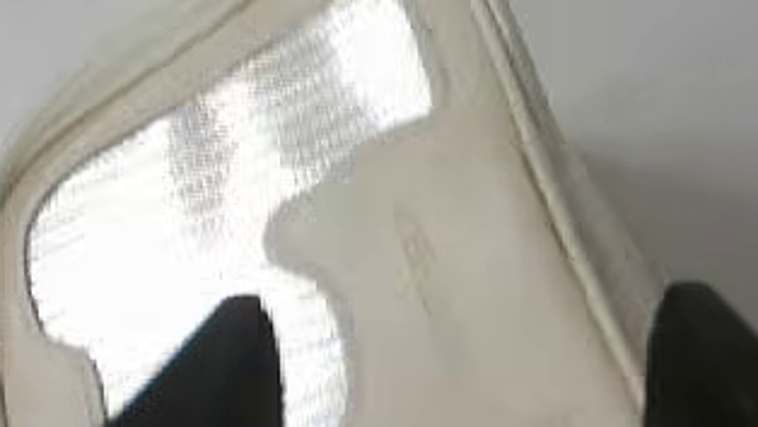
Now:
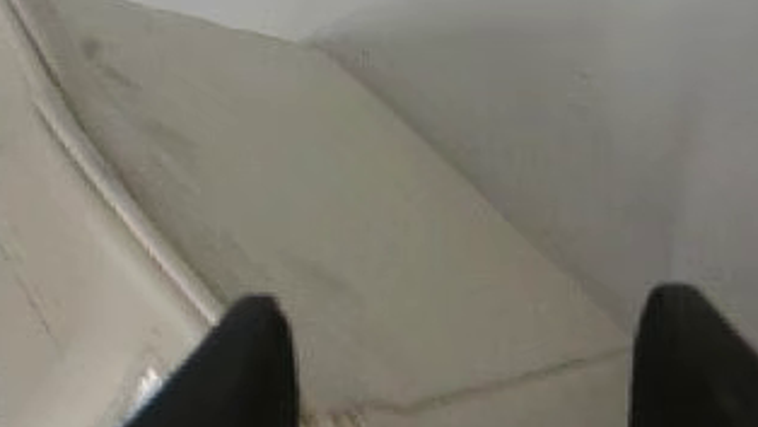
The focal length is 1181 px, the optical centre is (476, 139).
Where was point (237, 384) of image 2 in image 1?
on the gripper
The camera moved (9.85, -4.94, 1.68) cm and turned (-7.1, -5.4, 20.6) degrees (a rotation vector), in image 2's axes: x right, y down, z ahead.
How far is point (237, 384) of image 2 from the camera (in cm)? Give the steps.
Same point in image 1: it moves with the camera, so can't triangulate
Depth by eye ≈ 9.7 cm
